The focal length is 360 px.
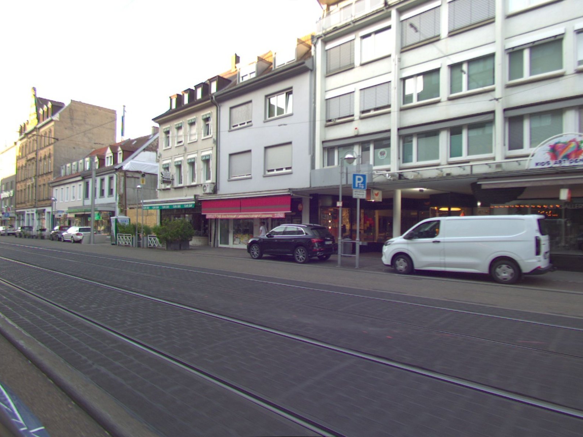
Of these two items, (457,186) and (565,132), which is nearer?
(565,132)

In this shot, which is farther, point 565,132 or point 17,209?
point 17,209

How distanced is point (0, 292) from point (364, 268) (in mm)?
10921

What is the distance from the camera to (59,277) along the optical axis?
994 cm

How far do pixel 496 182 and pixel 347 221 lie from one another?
10880mm

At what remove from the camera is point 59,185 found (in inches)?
1965

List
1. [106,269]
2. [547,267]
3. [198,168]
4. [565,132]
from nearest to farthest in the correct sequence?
[547,267], [106,269], [565,132], [198,168]

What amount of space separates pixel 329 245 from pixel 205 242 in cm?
1499

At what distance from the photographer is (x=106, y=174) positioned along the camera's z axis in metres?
39.5

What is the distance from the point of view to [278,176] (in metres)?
22.1

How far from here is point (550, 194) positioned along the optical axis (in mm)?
12966

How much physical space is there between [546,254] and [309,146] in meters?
13.2

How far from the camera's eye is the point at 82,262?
14.4m

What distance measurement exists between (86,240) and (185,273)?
84.3ft

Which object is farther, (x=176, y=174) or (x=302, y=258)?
(x=176, y=174)

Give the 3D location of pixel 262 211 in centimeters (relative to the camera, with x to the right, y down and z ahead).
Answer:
(-165, -37, 2086)

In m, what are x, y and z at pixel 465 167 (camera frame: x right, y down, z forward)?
(7.40, -2.12, 15.39)

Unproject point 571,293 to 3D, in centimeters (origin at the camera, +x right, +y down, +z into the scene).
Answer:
(701, 182, 902)

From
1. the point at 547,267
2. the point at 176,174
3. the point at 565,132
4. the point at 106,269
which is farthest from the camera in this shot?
the point at 176,174

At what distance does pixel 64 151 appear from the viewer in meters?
53.3

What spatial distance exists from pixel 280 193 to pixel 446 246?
10.3m

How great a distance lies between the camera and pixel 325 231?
633 inches

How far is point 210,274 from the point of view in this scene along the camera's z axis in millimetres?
10887
